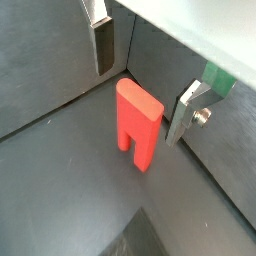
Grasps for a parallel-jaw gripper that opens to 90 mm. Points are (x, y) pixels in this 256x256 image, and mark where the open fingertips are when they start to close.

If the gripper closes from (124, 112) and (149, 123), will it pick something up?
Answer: No

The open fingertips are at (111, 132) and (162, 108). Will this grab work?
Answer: Yes

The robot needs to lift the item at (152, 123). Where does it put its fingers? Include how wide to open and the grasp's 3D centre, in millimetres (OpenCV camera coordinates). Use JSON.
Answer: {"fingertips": [[108, 104], [167, 132]], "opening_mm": 85, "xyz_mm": [16, -11, 210]}

